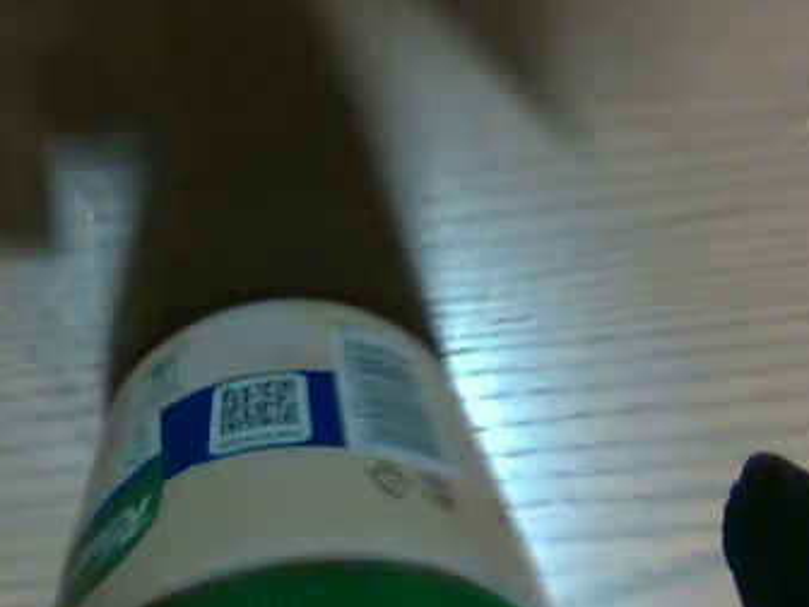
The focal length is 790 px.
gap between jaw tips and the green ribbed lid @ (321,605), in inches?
Roughly 1.0in.
